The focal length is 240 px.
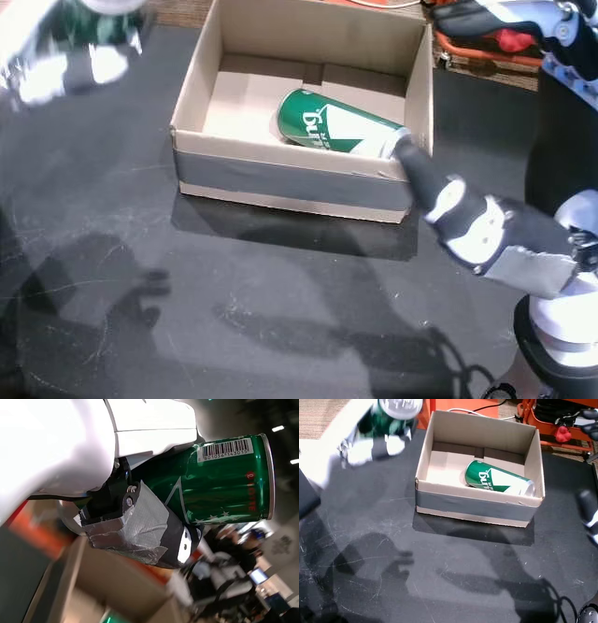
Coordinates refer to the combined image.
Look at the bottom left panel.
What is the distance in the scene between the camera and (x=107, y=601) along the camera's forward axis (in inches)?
17.14

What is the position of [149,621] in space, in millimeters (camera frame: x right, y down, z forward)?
(-1, 210, 452)

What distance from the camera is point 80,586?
0.414m

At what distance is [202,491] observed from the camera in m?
0.127

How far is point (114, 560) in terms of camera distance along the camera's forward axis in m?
0.409

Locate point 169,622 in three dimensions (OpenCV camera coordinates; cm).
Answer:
(3.6, 20.0, 42.3)

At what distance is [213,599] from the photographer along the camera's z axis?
5.051 ft

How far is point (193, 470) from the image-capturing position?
13.0cm

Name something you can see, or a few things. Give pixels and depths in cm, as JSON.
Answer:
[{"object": "box", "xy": [100, 584], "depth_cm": 42.0}]

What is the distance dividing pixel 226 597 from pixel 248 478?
1605mm

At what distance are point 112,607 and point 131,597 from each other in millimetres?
40

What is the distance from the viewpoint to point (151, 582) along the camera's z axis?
0.444m

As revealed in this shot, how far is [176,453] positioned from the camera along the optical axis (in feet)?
0.453

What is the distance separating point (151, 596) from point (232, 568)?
150.4 cm
